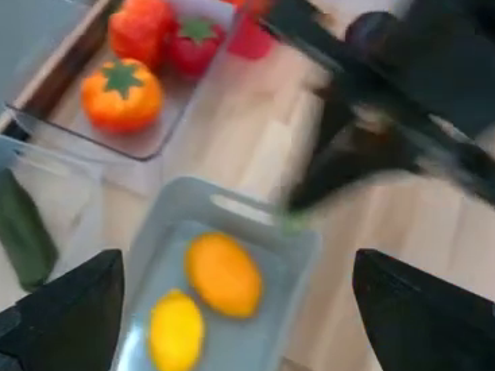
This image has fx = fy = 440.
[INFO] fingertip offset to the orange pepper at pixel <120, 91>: 8.8 centimetres to the left, 0.6 centimetres up, 34.2 centimetres forward
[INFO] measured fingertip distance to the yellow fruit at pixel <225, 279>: 25.2 centimetres
